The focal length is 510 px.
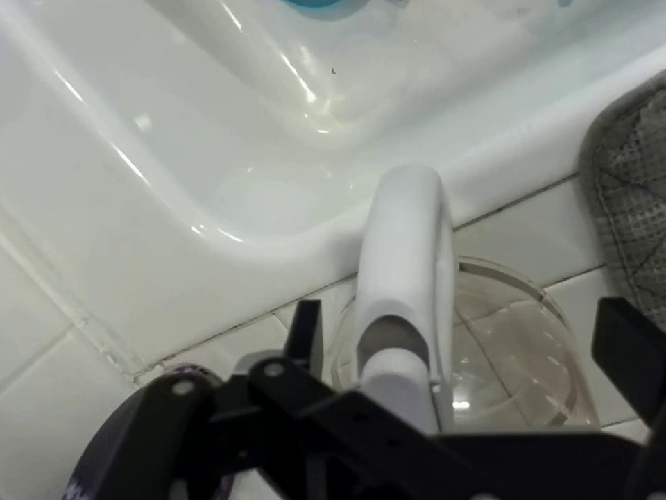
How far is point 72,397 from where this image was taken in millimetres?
361

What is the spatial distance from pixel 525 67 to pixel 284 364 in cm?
31.4

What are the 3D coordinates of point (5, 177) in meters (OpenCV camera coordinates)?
(-0.210, -0.047, 0.344)

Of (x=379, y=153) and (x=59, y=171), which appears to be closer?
(x=59, y=171)

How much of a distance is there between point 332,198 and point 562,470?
0.258m

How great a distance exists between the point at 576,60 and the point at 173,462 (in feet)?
1.015

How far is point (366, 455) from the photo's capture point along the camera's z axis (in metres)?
0.081

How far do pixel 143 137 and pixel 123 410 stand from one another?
0.559 ft

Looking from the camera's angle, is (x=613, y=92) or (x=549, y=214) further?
(x=549, y=214)

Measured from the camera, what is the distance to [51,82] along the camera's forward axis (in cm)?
30.6

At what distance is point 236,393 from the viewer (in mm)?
115

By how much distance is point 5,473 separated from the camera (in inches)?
12.25

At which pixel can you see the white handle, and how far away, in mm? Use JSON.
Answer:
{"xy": [401, 237], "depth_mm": 193}

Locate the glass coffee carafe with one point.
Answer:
[508, 362]

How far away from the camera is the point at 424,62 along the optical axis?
1.371ft

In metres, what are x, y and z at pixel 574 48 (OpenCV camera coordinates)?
(0.156, -0.130, 0.321)

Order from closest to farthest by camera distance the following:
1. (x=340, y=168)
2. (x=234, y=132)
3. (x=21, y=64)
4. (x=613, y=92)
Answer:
(x=613, y=92) < (x=21, y=64) < (x=234, y=132) < (x=340, y=168)

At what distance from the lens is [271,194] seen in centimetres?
37.2

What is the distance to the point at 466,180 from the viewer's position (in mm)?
268
